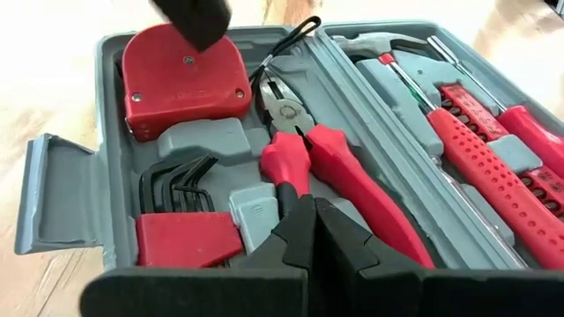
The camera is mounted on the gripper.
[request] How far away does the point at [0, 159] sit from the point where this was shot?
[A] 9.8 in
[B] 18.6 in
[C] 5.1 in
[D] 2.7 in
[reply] C
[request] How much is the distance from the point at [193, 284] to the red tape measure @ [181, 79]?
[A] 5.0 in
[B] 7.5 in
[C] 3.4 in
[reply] A
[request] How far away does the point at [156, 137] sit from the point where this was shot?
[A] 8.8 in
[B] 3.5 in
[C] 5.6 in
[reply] C
